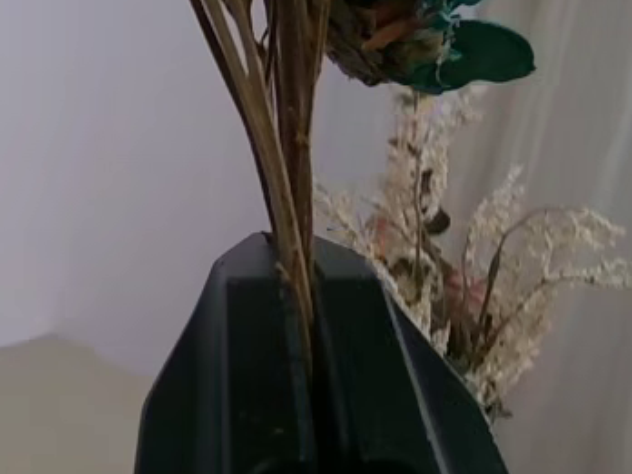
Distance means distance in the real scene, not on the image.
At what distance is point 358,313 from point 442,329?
270 mm

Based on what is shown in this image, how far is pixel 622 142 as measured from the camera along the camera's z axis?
1.288 metres

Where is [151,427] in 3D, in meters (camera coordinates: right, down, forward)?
(-0.015, 0.017, 0.065)

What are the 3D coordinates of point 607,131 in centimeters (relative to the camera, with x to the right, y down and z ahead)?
(49.4, -18.2, 129.7)

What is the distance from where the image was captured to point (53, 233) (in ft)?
2.811

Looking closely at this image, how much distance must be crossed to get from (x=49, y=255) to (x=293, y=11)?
0.837 m

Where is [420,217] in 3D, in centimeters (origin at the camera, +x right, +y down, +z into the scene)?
(4.6, -0.9, 33.7)

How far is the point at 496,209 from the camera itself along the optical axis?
363 millimetres

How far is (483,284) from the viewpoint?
0.350 metres

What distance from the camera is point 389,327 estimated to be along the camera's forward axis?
7.3 cm

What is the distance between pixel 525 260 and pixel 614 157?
1034 mm

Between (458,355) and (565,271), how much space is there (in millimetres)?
65

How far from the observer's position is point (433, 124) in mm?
335

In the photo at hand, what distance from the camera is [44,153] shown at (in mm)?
801

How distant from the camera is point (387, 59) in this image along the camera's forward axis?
0.113 metres

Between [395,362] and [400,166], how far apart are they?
0.898 ft

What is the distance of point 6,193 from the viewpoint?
75.5 cm
